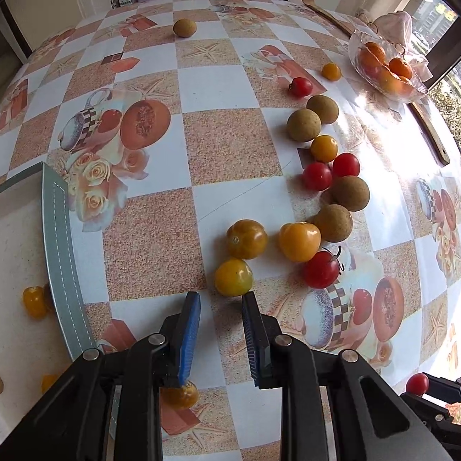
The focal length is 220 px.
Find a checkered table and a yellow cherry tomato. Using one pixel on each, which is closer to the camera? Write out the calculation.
Checkered table: pixel (230, 142), depth ≈ 14.6 cm
Yellow cherry tomato: pixel (232, 277), depth ≈ 11.3 cm
Compare the depths: 11.3 < 14.6
Answer: yellow cherry tomato
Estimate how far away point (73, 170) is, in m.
0.136
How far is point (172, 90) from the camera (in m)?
0.152
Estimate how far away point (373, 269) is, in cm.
13.7
